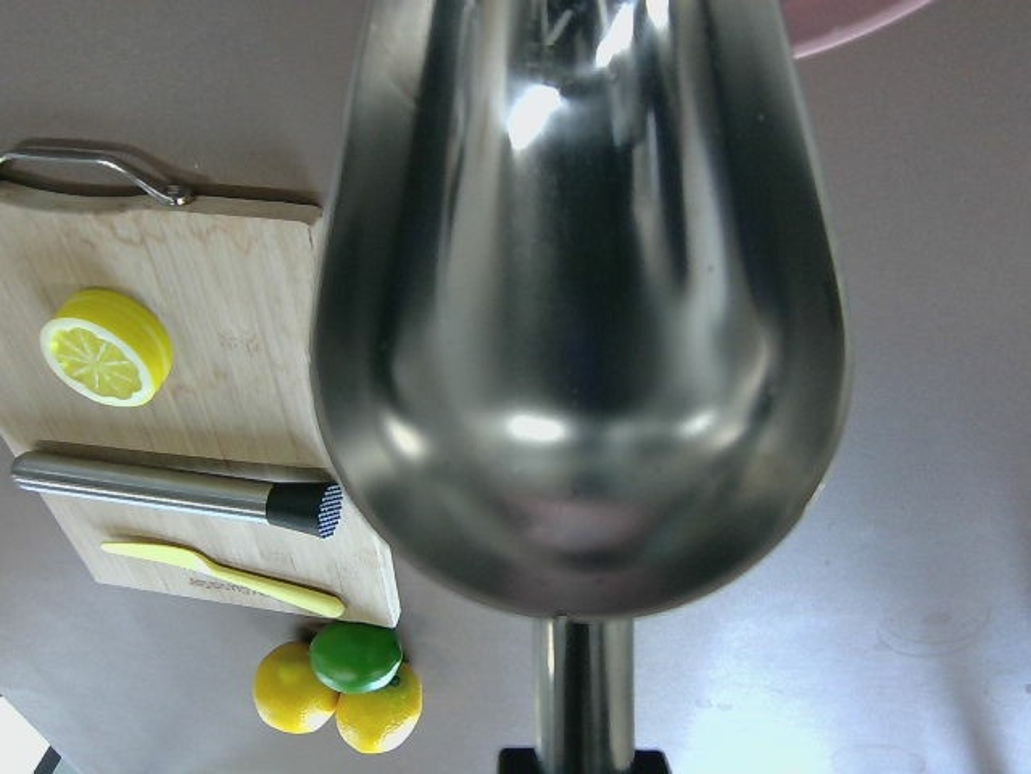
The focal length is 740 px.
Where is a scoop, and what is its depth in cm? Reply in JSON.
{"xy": [577, 342], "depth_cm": 13.6}
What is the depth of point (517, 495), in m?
0.14
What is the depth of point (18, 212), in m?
0.34
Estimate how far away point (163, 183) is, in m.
0.34
